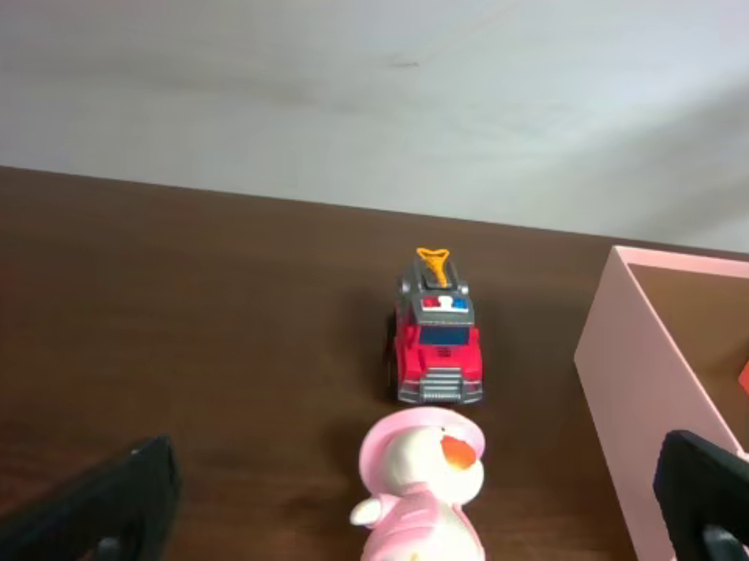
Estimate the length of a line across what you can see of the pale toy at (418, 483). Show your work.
Real size ≈ 5.9 cm
Edge pixels: (364, 483), (481, 483)
Size in pixels = 481 − 364 = 117 px
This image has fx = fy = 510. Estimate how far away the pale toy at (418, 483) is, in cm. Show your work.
Depth = focal length × real size / size in pixels = 510 × 5.9 / 117 = 25.7 cm
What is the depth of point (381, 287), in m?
0.470
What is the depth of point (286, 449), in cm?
30.0
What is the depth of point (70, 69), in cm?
56.0
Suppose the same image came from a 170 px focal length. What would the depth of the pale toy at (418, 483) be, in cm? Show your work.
Depth = focal length × real size / size in pixels = 170 × 5.9 / 117 = 8.6 cm
